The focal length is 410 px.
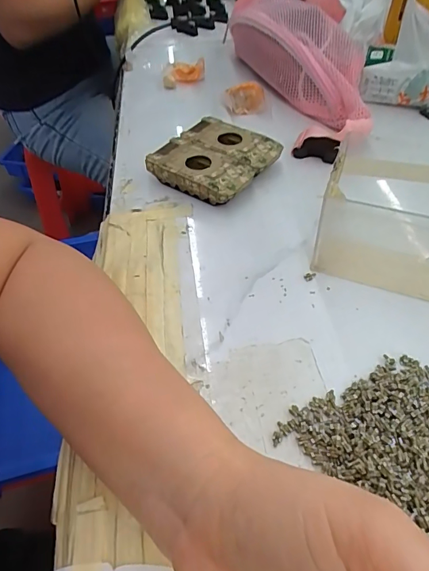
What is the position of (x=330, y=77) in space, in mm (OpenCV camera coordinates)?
(122, -218, 429)

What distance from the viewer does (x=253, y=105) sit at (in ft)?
1.597

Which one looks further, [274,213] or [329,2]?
[329,2]

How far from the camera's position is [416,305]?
29.5cm

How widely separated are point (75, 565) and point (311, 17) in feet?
1.897

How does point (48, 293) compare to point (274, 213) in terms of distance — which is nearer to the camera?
point (48, 293)

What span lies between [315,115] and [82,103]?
598 mm

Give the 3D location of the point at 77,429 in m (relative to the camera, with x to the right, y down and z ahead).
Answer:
(-0.064, 0.067, 0.191)

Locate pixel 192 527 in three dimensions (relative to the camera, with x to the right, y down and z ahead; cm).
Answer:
(-0.8, 8.5, 14.4)

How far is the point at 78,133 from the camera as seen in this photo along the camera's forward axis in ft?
2.950

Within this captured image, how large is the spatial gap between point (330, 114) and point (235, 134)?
0.119 m

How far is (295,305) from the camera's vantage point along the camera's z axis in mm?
300

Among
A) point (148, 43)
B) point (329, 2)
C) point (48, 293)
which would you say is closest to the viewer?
point (48, 293)

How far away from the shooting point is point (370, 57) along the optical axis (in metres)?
0.465

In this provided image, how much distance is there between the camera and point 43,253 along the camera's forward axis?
0.873ft

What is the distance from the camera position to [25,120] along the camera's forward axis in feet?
2.924

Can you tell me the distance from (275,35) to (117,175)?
0.249 m

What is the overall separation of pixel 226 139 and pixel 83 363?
293 millimetres

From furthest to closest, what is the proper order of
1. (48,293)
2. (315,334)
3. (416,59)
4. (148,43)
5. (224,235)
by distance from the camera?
1. (148,43)
2. (416,59)
3. (224,235)
4. (315,334)
5. (48,293)

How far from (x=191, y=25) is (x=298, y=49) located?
0.866 feet

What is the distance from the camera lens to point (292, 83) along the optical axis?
48.2 cm

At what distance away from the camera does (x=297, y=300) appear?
304 millimetres

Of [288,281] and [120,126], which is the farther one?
[120,126]
